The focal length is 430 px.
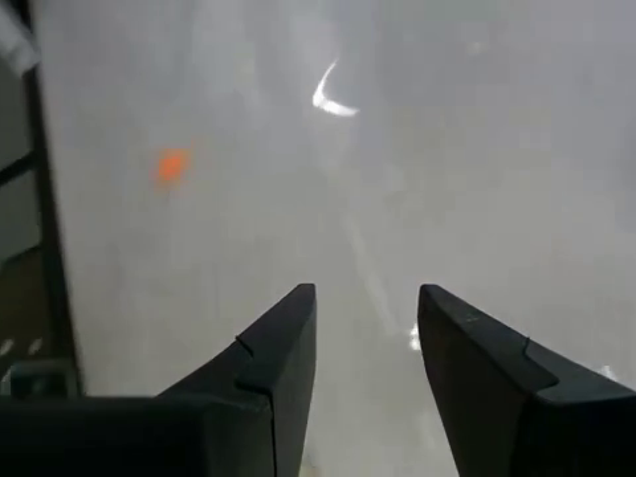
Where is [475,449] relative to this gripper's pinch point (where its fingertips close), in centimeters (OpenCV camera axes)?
(1.3, 2.0, -3.3)

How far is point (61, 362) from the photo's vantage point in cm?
30.4

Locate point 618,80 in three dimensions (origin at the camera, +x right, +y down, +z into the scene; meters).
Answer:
(0.165, -0.087, 0.227)

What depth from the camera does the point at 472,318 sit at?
8.4 centimetres

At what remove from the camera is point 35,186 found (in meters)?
0.377

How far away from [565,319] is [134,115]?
0.338 m

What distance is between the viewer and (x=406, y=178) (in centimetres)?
25.9

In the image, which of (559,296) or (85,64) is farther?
(85,64)

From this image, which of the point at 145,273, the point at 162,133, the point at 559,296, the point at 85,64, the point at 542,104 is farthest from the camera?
the point at 85,64

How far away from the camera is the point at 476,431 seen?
75 mm

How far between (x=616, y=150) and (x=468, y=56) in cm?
10.2

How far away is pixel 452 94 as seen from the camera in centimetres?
26.0

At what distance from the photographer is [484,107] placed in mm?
251

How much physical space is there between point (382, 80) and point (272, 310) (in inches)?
9.04

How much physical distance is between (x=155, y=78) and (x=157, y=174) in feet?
0.279

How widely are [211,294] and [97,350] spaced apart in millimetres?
100

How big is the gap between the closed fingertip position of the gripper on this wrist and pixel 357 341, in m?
0.146

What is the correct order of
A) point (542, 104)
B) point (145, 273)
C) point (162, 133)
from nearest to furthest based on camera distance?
point (542, 104) < point (145, 273) < point (162, 133)

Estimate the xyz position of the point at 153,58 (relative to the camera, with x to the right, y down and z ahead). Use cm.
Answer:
(-13.6, -14.9, 36.0)

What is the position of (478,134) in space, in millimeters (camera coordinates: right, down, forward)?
(95, -61, 249)

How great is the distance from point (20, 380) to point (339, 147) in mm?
249

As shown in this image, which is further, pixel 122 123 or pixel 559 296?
pixel 122 123

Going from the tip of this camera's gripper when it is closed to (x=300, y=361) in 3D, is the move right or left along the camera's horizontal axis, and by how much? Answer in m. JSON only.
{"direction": "left", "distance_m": 0.018}

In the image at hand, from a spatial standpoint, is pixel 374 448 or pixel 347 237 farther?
pixel 347 237

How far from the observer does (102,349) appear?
312 millimetres

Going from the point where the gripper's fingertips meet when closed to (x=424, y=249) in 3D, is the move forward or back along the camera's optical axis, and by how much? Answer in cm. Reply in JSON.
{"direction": "forward", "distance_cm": 13.7}

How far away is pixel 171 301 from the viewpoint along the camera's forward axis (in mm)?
300
